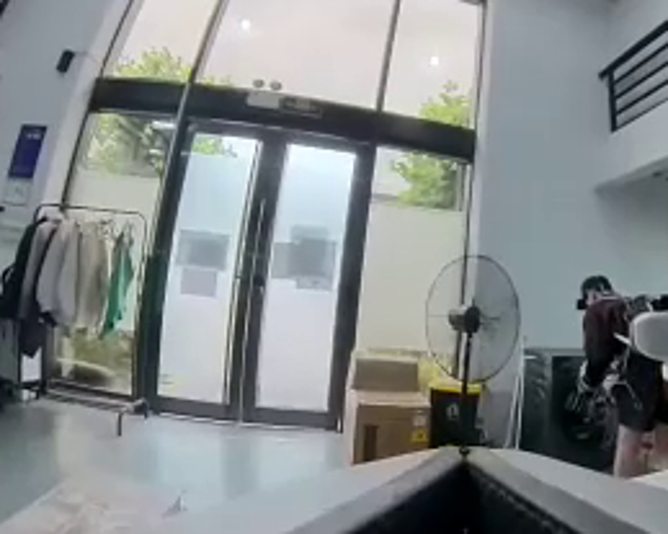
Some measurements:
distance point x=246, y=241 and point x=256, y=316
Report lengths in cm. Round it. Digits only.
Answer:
63
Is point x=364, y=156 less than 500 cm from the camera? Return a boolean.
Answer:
True
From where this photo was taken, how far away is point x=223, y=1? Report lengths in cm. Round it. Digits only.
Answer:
357
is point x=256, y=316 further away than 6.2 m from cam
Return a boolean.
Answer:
False
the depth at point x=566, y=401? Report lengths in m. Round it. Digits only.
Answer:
2.22
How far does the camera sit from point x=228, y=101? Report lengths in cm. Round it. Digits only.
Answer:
343
